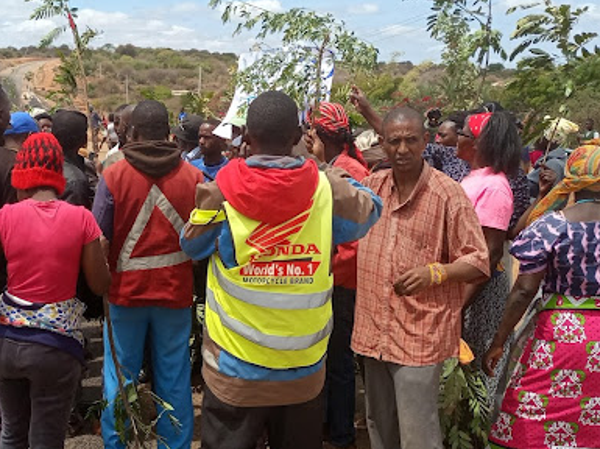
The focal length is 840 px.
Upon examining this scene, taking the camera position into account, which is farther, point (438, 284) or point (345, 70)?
point (345, 70)

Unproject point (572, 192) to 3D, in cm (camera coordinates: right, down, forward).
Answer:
(134, -15, 438)

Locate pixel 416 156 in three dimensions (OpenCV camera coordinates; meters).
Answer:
(0.54, -0.31, 4.04)

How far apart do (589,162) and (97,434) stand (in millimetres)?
3640

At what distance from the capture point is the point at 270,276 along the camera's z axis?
3.40 metres

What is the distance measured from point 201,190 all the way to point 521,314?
1.91 m

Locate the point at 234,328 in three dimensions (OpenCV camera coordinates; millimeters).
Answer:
(-269, 425, 3426)

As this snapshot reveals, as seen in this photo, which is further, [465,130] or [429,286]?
[465,130]

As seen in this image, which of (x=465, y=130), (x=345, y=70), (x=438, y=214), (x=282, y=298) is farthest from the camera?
(x=345, y=70)

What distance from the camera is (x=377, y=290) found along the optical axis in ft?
13.6

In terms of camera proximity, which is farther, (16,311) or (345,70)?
(345,70)

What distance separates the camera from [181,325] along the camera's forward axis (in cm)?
474

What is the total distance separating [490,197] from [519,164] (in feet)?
1.25

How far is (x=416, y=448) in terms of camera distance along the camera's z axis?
4019 mm

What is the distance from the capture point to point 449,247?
404cm

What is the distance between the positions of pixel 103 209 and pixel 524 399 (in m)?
2.42

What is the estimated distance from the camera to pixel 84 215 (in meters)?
3.99

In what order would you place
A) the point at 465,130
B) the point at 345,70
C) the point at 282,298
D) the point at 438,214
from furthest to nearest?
the point at 345,70, the point at 465,130, the point at 438,214, the point at 282,298

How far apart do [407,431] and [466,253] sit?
0.88m

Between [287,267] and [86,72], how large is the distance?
18.2 ft

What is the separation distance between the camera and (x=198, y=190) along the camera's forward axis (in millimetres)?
3432

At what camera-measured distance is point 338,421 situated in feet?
17.8

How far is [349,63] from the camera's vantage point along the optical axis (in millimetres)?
7036
